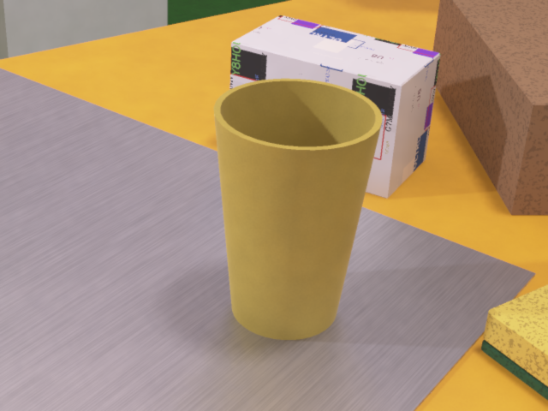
lens-to-point (402, 128) distance: 59.2 cm
far object point (74, 275) vs point (32, 390): Point (74, 275)
more distant: point (58, 14) or the cup @ (292, 198): Point (58, 14)
direct distance point (532, 2)–the cup @ (292, 198): 37.5 cm
sensor-to-point (491, 282) distance: 52.9 cm
3D distance between point (74, 275) and point (275, 86): 14.7 cm
range point (32, 390) to point (58, 14): 182.6 cm
